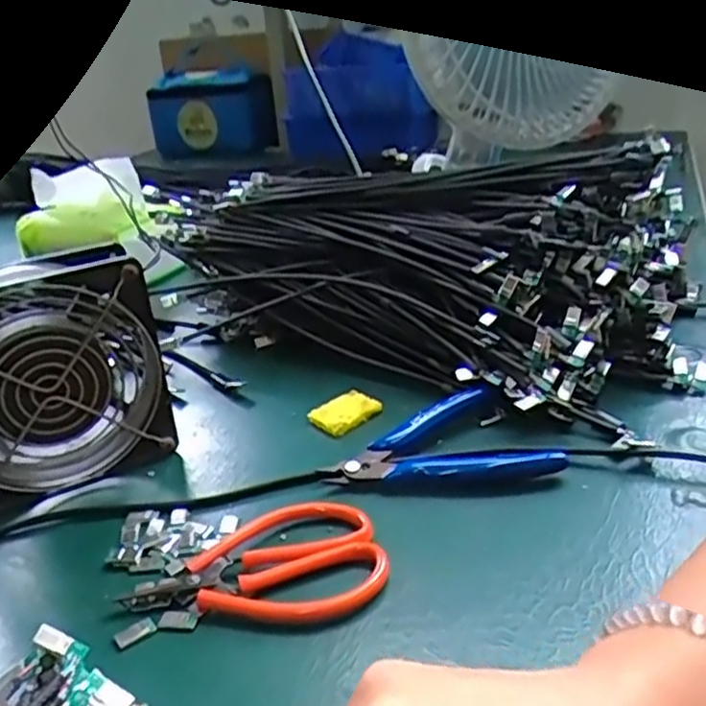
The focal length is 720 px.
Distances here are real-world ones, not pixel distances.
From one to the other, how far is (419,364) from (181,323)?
215mm

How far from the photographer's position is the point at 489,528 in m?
0.333

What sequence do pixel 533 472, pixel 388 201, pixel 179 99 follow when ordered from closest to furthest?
pixel 533 472, pixel 388 201, pixel 179 99

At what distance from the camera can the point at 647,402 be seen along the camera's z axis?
421 millimetres

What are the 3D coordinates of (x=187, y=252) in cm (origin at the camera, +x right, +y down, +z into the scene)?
(-12.7, -7.7, 55.3)

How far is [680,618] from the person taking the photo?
21.1 centimetres

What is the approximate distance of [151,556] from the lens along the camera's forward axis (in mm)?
336

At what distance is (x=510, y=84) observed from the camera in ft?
1.814

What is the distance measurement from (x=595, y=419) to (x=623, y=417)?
15 millimetres

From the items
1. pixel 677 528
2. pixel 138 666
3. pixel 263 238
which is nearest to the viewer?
pixel 138 666

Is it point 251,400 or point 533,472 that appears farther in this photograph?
point 251,400

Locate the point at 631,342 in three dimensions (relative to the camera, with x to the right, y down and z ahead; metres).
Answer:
(0.176, -0.006, 0.453)

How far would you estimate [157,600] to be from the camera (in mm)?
309

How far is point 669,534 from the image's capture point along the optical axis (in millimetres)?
322

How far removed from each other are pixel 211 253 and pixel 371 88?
65.6 cm

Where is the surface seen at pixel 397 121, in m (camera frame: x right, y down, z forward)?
(0.068, -0.353, 1.094)

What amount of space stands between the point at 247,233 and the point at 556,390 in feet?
0.865

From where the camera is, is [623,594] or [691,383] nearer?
[623,594]

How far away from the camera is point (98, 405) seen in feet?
1.267

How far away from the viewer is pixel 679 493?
34.7cm

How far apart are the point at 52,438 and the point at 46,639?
0.462 feet

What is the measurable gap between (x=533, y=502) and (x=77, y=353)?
9.47 inches

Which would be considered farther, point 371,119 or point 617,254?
point 371,119
